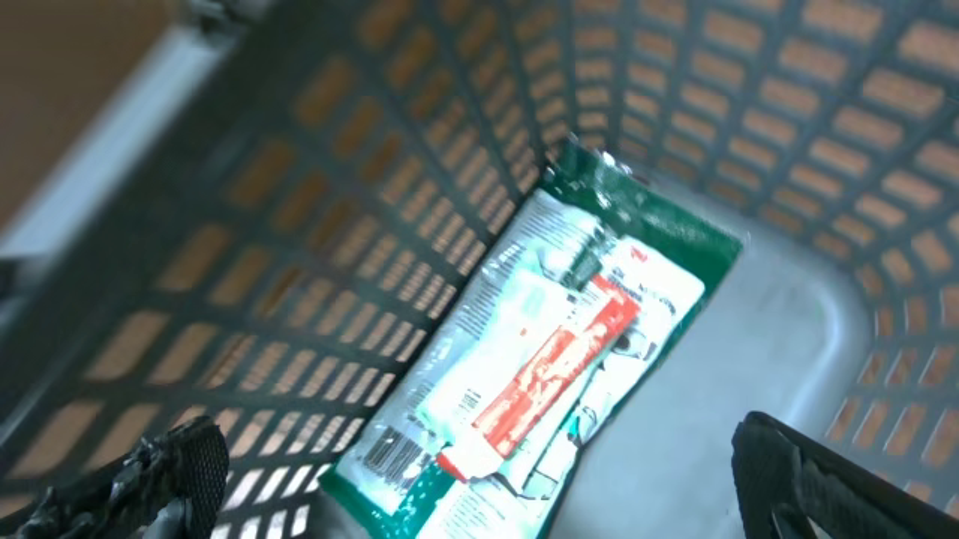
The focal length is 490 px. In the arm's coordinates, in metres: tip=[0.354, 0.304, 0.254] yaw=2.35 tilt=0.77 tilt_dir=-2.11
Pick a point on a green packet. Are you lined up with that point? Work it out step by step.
Green packet: pixel (588, 181)
Spot straight below the gripper: (558, 421)
Error right in the picture ≈ 0.024 m
Error up in the picture ≈ 0.159 m
Picture right, in the arm's axes = (cos(yaw), sin(yaw)) = (cos(2.35), sin(2.35)) = (-0.703, 0.711)
Picture up, in the arm's axes = (-sin(yaw), cos(yaw)) = (-0.711, -0.703)
Move = error right × picture right + error up × picture up = 0.024 × (-0.703, 0.711) + 0.159 × (-0.711, -0.703) = (-0.130, -0.095) m
New position = tip + move = (0.354, 0.304) + (-0.130, -0.095) = (0.224, 0.209) m
Length of the move = √((-0.130)² + (-0.095)²) = 0.161 m
Lined up (within 0.02 m)? 0.161 ≥ 0.02, so no
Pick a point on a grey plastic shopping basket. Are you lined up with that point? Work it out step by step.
Grey plastic shopping basket: pixel (241, 300)
Spot straight below the gripper: (558, 421)
Error right in the picture ≈ -0.113 m
Error up in the picture ≈ 0.047 m
Picture right, in the arm's axes = (cos(yaw), sin(yaw)) = (cos(2.35), sin(2.35)) = (-0.703, 0.711)
Picture up, in the arm's axes = (-sin(yaw), cos(yaw)) = (-0.711, -0.703)
Move = error right × picture right + error up × picture up = -0.113 × (-0.703, 0.711) + 0.047 × (-0.711, -0.703) = (0.046, -0.113) m
New position = tip + move = (0.354, 0.304) + (0.046, -0.113) = (0.400, 0.191) m
Length of the move = √(0.046² + (-0.113)²) = 0.122 m
Lined up (within 0.02 m)? 0.122 ≥ 0.02, so no
